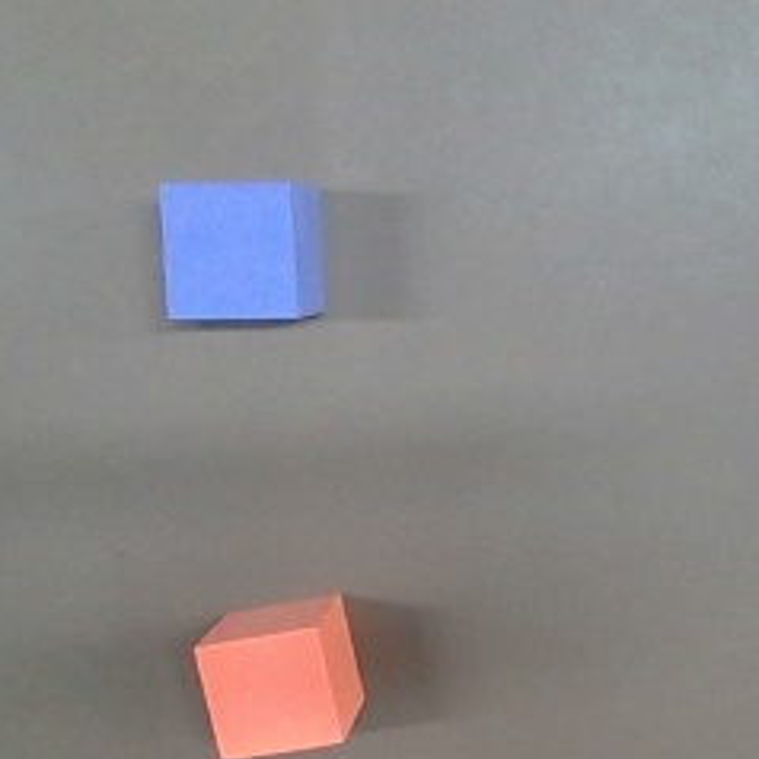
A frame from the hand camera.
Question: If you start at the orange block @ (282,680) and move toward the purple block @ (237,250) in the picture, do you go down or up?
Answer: Up.

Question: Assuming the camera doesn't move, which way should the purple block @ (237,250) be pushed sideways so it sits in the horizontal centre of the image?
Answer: Right.

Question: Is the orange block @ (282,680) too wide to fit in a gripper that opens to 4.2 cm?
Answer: Yep.

